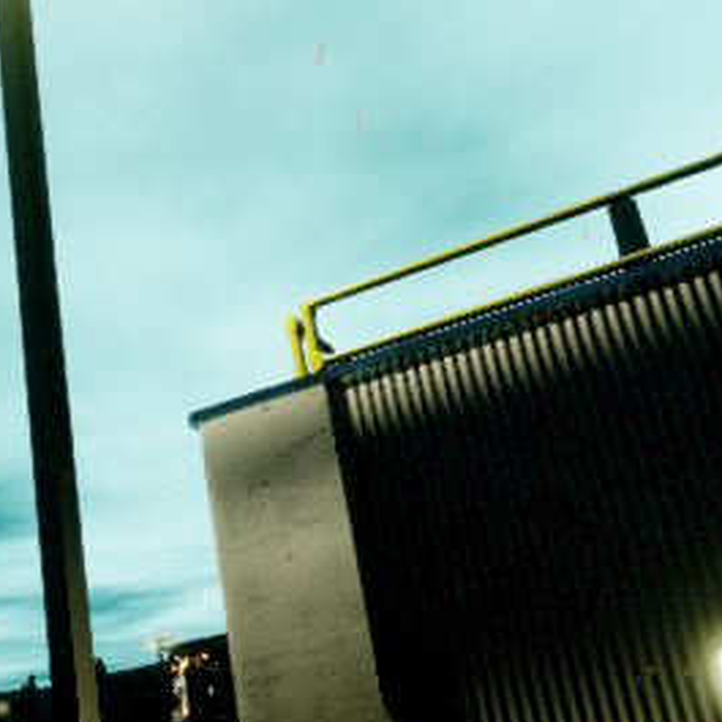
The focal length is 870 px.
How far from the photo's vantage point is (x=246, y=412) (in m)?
5.63

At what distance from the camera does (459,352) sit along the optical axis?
17.8 feet

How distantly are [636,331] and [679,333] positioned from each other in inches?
9.4

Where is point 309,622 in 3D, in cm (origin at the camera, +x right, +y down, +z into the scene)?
(-31, 159, 505)

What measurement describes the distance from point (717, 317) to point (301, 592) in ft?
9.41

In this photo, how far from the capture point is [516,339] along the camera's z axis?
5.33m

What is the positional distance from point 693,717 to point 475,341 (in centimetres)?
241

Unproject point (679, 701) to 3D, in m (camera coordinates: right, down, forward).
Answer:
(1.67, 1.81, 4.39)

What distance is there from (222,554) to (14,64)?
3.62m

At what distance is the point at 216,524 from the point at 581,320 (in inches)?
102

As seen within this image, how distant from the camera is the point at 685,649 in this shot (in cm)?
446

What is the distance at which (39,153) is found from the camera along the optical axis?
6015 millimetres

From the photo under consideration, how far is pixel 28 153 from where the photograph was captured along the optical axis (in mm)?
5898

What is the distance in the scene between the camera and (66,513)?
502 cm

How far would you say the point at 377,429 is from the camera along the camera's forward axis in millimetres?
5487

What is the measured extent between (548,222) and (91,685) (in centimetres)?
421

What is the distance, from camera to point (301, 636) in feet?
16.5

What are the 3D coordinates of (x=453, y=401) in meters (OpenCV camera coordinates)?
(0.56, 0.29, 5.35)
